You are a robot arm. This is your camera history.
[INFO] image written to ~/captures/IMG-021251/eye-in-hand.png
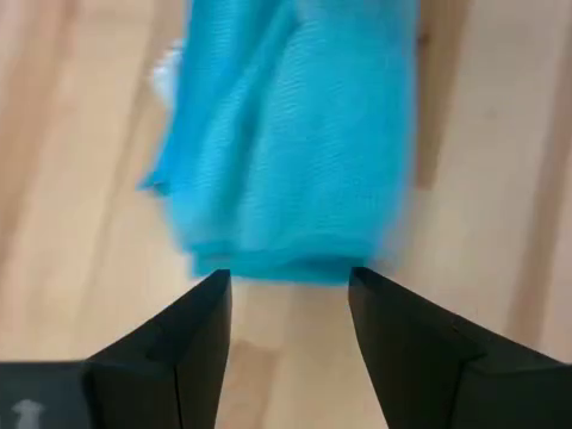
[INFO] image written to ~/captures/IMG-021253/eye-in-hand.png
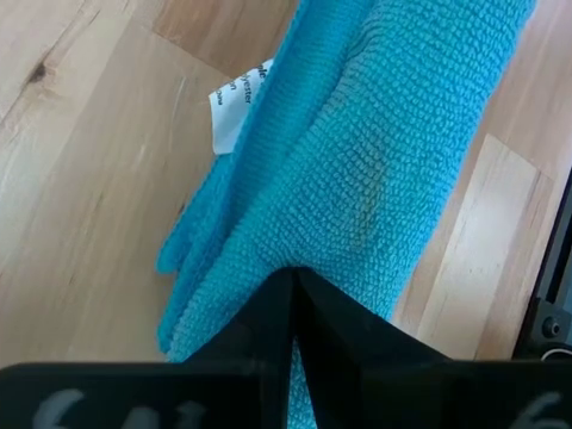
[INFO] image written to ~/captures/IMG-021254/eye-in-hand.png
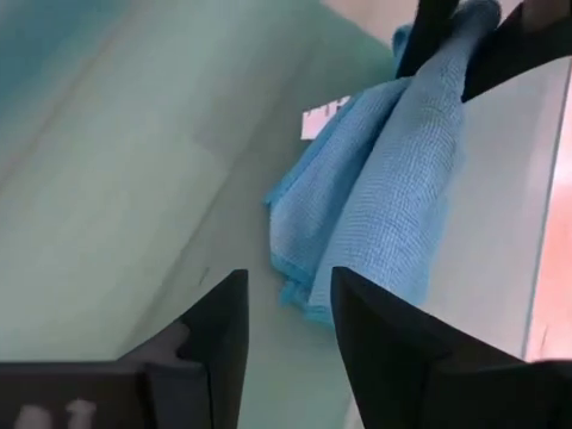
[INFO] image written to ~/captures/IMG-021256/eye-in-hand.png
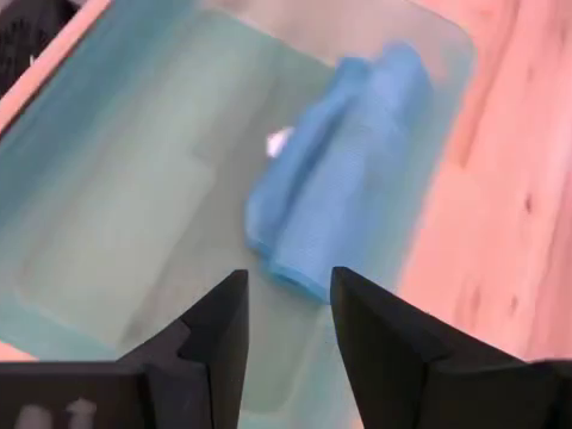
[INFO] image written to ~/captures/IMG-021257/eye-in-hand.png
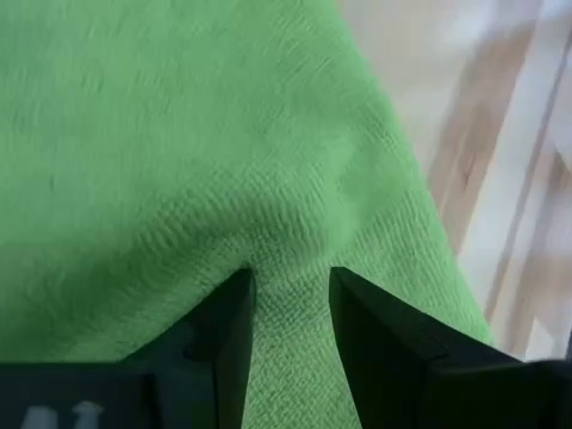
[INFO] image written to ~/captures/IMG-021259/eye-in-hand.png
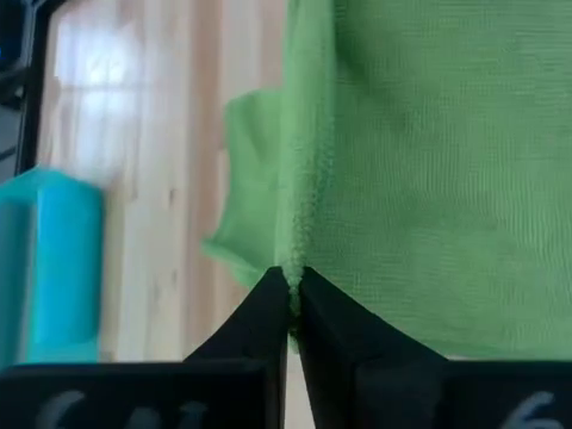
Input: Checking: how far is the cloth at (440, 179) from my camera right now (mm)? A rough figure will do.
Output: 179
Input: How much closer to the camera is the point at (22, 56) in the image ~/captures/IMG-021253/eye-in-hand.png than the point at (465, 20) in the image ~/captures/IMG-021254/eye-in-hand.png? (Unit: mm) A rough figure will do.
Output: 58
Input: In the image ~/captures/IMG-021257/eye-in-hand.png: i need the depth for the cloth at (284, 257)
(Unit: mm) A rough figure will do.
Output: 111
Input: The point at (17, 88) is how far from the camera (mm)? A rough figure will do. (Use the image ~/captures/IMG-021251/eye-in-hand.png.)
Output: 187
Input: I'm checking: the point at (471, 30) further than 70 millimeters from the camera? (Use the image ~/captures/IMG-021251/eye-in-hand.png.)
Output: Yep.
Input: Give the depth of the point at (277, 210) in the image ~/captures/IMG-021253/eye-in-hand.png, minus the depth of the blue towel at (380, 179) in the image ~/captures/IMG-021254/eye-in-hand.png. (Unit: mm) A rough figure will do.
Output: -44
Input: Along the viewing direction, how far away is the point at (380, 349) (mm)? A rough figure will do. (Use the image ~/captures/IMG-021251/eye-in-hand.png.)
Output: 86
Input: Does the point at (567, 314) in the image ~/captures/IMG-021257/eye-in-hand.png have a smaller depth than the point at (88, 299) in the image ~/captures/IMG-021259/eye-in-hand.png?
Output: Yep.
